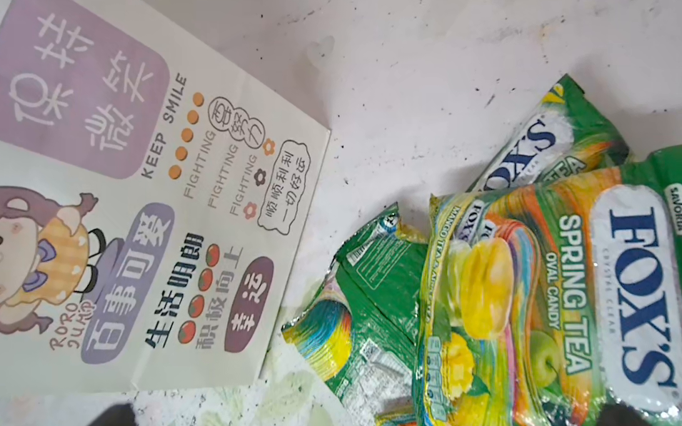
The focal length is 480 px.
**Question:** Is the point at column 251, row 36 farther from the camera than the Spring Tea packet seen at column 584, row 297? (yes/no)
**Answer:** yes

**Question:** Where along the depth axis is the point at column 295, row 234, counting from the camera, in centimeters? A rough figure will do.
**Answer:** I'd say 41 cm.

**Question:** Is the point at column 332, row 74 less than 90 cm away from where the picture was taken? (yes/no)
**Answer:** yes

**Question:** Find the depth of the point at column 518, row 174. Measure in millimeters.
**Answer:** 291 mm from the camera.

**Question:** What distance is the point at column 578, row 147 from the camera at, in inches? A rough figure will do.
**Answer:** Somewhere near 11 in.

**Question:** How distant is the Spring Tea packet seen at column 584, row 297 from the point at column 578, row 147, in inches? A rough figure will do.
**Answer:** I'd say 4 in.

